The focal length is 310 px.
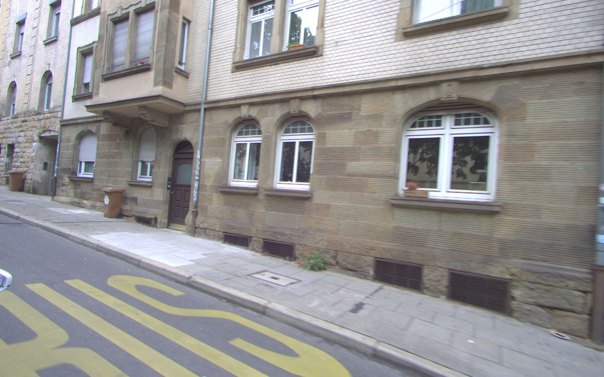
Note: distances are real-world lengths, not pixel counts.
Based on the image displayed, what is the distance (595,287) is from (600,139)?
2002 millimetres

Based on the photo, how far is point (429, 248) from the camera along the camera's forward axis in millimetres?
5461

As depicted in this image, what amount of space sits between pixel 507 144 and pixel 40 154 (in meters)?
18.2

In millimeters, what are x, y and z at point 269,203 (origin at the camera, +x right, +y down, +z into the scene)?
(-803, 142, 7316)

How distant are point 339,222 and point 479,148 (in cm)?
555

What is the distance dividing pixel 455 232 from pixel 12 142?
67.5 ft

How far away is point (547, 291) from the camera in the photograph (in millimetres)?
4575

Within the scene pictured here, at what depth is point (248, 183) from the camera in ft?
26.1

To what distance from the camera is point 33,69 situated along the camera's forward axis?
1520cm

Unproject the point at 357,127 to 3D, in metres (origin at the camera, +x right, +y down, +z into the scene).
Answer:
(1.10, -1.36, 6.30)

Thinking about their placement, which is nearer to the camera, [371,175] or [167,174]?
[371,175]

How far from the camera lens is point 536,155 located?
15.7 feet

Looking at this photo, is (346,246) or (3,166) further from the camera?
(3,166)

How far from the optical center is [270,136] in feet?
24.3

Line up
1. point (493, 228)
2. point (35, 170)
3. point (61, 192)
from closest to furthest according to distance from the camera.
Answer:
point (493, 228) → point (61, 192) → point (35, 170)

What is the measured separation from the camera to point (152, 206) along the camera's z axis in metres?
9.54

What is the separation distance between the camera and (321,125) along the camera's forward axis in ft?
22.0

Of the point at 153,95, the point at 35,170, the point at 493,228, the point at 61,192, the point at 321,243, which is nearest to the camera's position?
the point at 493,228

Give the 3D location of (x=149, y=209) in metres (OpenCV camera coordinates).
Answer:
(-4.74, 0.38, 9.56)

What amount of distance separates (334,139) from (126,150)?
7595 mm

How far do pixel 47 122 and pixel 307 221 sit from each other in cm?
1383

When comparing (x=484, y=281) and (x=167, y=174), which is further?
(x=167, y=174)

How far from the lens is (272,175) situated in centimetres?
742
